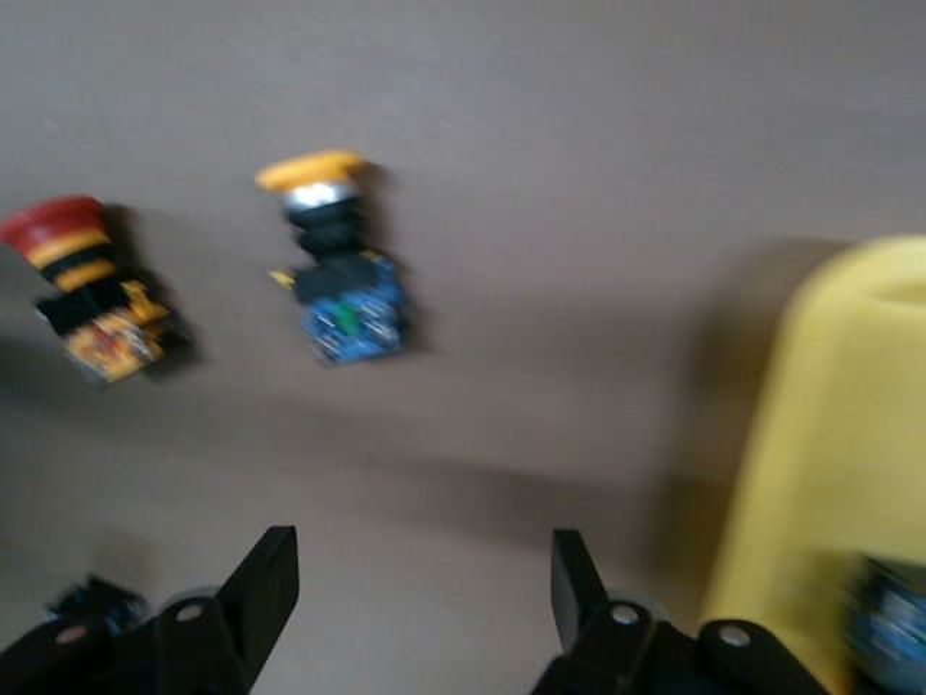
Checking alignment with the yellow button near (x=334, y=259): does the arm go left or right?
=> left
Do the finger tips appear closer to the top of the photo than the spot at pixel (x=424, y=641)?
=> yes
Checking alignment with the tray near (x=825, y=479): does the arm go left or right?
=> right
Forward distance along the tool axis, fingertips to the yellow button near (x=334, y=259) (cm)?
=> 5.5 cm
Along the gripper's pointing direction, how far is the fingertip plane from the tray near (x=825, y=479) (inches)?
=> 2.4 in
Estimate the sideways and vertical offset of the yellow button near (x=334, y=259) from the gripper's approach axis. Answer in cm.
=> 3.8 cm left; 8.7 cm up
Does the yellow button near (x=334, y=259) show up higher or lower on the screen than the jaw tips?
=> higher
